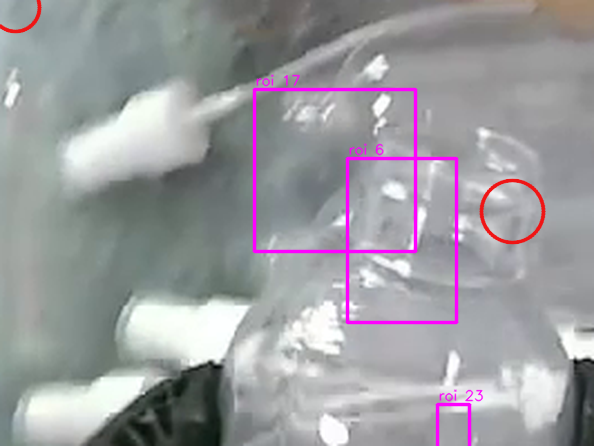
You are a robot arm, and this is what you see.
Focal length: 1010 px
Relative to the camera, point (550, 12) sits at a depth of 287 mm.
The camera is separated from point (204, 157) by 318 mm.
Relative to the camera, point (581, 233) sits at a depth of 275 mm.
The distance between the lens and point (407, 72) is 300 mm.
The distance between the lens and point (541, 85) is 287 mm.
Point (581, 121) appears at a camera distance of 281 mm.
